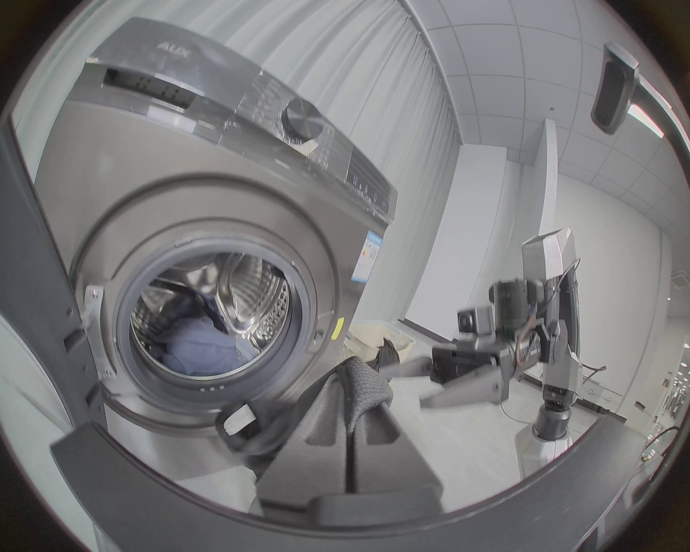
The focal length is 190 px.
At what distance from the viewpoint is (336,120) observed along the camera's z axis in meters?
0.799

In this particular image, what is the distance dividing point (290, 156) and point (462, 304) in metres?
2.486

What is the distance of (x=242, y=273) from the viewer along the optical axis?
0.522m

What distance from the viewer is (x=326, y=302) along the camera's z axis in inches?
15.07

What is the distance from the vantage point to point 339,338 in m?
0.449

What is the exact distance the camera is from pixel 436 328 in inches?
87.98

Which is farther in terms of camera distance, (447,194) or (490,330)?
(447,194)

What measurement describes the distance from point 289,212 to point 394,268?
162.1 centimetres

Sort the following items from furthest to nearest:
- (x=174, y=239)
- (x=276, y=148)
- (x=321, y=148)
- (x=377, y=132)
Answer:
1. (x=377, y=132)
2. (x=321, y=148)
3. (x=276, y=148)
4. (x=174, y=239)

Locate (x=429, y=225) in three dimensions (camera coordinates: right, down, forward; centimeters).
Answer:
(99.6, -59.2, 204.2)

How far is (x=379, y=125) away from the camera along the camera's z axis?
3.282ft

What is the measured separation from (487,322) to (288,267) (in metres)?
0.282

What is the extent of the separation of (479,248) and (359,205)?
94.31 inches

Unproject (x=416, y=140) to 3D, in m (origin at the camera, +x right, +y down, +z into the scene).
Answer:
(0.620, -1.171, 1.336)

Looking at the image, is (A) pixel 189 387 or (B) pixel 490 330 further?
(A) pixel 189 387

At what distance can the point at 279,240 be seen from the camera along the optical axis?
0.267 metres

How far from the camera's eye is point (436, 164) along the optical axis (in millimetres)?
1723
